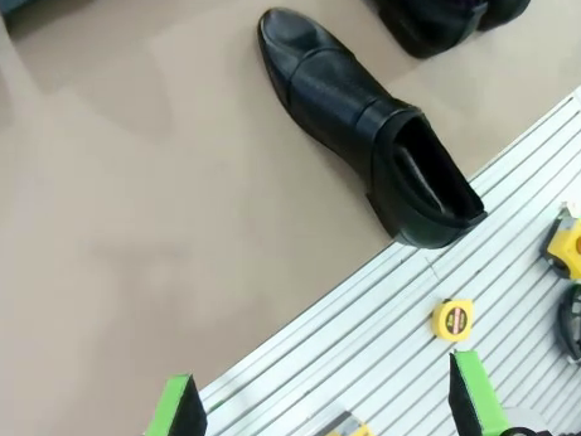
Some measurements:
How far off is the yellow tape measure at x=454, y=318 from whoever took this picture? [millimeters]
Around 603 millimeters.
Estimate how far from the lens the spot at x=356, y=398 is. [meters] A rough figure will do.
Close to 0.58 meters.
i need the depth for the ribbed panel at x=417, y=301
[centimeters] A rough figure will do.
Looks like 61 centimeters.
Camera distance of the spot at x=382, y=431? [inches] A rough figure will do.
Approximately 23 inches.
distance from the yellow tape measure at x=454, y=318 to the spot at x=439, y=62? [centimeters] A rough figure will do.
That's roughly 35 centimeters.
